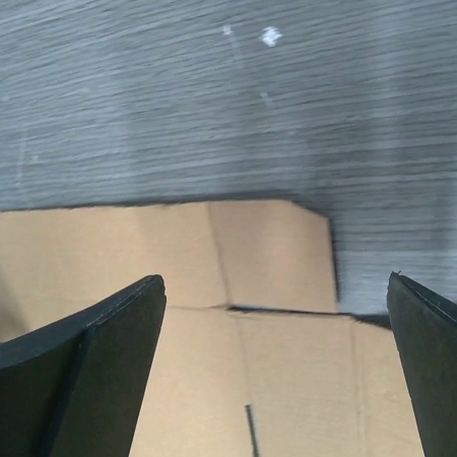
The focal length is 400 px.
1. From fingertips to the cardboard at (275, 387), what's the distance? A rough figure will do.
I estimate 9cm.
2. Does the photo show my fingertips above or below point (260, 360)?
In the photo, the fingertips are above point (260, 360).
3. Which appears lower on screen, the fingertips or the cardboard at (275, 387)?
In the 2D image, the cardboard at (275, 387) appears lower than the fingertips.
